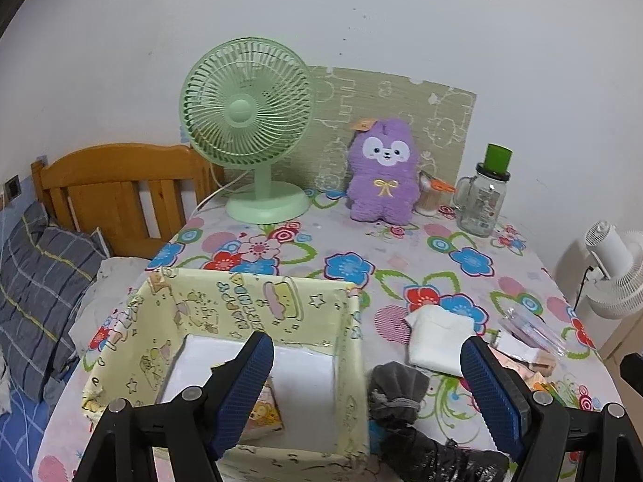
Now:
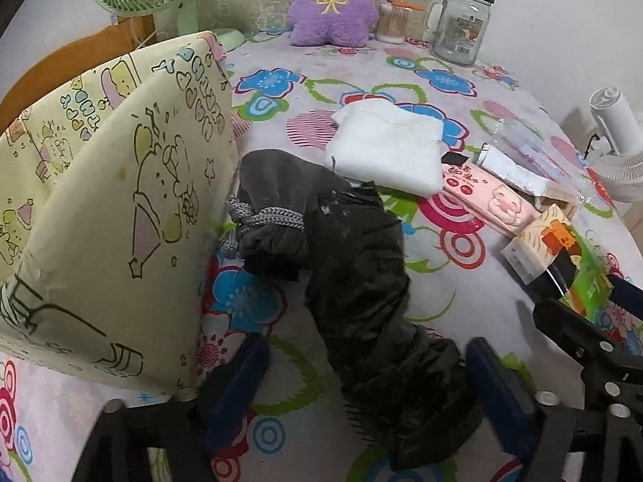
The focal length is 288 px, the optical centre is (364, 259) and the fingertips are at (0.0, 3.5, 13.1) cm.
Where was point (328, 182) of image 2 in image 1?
[419, 379]
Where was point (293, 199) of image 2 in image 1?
[407, 392]
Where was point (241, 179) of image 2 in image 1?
[375, 378]
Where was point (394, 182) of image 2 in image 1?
[448, 370]
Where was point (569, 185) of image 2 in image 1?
[552, 349]
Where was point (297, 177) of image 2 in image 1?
[407, 380]
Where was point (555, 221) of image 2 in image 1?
[537, 383]
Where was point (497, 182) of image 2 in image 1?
[505, 358]
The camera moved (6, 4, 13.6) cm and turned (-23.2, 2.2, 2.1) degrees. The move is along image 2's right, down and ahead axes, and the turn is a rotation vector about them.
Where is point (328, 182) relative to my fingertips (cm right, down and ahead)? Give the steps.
Same point in image 1: (419, 379)
Lens distortion: too large to triangulate
Depth by eye ≈ 13.0 cm
Right of the camera = (x − centre x) × depth / focal length = (328 − 364) × 13.0 / 288 = -1.6 cm
Down from the camera = (y − centre y) × depth / focal length = (182 − 259) × 13.0 / 288 = -3.5 cm
From the fingertips = (right, down, depth) − fingertips = (-1.6, -3.5, 13.0) − (0.0, 3.5, 13.1) = (-1.6, -7.0, -0.1) cm
Between the fingers? no
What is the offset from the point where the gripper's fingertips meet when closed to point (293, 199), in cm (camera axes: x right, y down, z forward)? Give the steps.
Same point in image 1: (407, 392)
Lens distortion: small
Corrected for the turn = (407, 392) rotated by (23.2, -2.2, -2.1) degrees = (395, 265)
Disparity in x = 395 − 293 = 102 px
Pixels from centre = 395 − 364 = 31 px
Depth = (focal length × move right − pixels from centre × move ahead) / disparity = (288 × 6 − 31 × 13.6) / 102 = (1728 − 421.6) / 102 = 1306.4 / 102 = 12.8 cm
Right of the camera ≈ -3.3 cm
Down from the camera ≈ -2.8 cm
From the fingertips = (right, down, depth) − fingertips = (-3.3, -2.8, 12.8) − (0.0, 3.5, 13.1) = (-3.3, -6.3, -0.3) cm
Between the fingers? no
